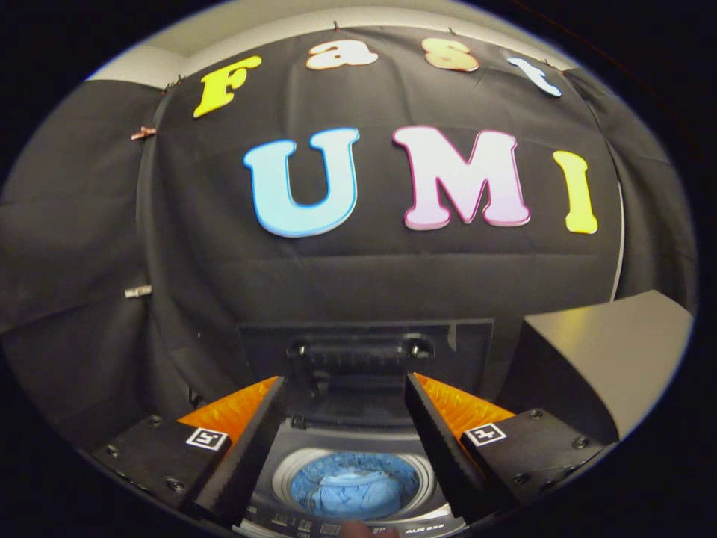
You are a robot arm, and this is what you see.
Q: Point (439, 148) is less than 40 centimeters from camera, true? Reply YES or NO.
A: NO
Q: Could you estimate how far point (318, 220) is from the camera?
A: 59.7 centimeters
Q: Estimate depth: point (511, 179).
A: 53.2 centimeters
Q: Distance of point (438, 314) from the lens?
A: 60.8 centimeters
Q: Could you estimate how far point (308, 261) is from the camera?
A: 61.5 centimeters
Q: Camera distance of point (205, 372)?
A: 74.5 centimeters
